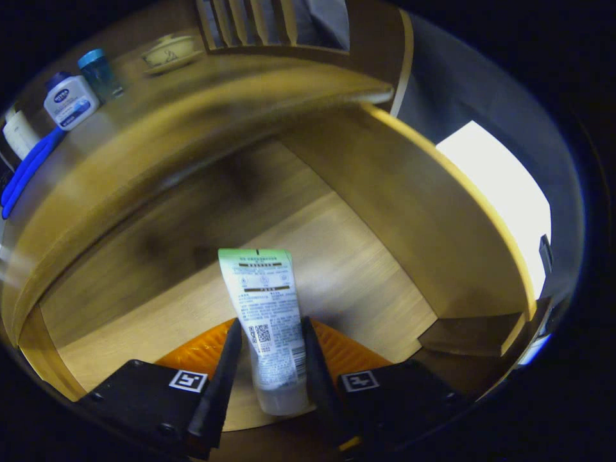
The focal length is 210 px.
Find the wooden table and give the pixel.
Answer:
[169,90]

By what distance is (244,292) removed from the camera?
0.11 metres

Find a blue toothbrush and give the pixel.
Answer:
(26, 171)

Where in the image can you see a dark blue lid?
(58, 79)

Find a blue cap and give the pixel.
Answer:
[91, 58]

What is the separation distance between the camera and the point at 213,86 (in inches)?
3.21

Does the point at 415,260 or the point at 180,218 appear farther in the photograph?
the point at 180,218

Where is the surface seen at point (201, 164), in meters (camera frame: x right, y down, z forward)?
(-0.039, -0.029, 0.068)

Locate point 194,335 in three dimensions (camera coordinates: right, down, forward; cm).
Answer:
(-8.5, 9.3, 12.6)

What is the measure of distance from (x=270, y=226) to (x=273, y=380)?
0.13 meters

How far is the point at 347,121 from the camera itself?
0.11 m

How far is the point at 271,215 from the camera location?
6.74 inches

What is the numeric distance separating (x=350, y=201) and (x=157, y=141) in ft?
0.47

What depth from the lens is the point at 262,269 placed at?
12.0 centimetres

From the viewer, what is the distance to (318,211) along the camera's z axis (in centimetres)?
17.3

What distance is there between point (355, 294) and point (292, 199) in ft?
0.34

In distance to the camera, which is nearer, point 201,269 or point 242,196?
point 201,269

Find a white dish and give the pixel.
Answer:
(171, 52)

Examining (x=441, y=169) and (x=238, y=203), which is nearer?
(x=441, y=169)

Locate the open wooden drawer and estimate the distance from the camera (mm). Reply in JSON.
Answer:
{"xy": [348, 270], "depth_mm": 154}

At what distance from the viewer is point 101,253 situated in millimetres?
144

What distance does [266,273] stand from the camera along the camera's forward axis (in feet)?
0.40

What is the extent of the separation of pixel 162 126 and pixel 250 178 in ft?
0.41
